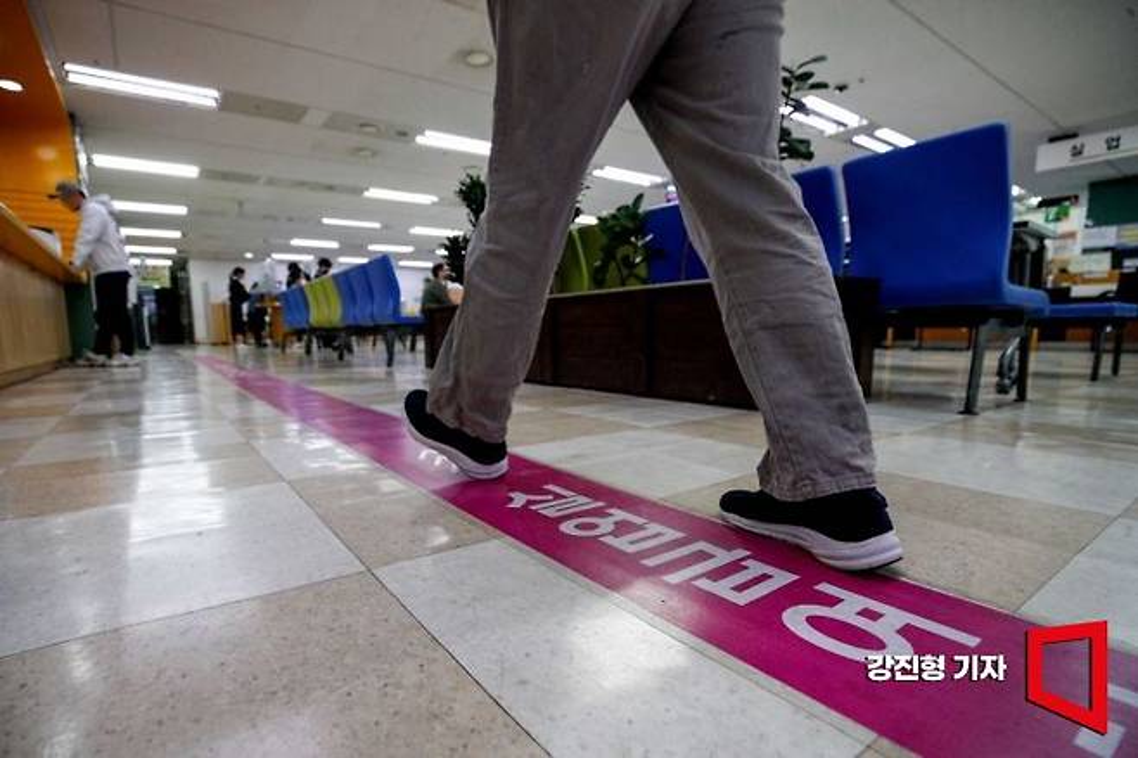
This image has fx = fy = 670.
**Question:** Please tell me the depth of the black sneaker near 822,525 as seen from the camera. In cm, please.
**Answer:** Approx. 102.6 cm.

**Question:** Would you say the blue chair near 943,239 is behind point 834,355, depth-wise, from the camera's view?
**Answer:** Yes.

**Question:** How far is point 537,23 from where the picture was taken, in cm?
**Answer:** Approx. 102.1 cm.

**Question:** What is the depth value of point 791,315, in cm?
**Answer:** Approx. 103.3 cm.

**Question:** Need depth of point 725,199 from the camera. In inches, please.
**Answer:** Approx. 41.8 in.

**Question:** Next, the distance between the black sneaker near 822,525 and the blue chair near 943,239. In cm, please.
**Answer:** Approx. 168.1 cm.

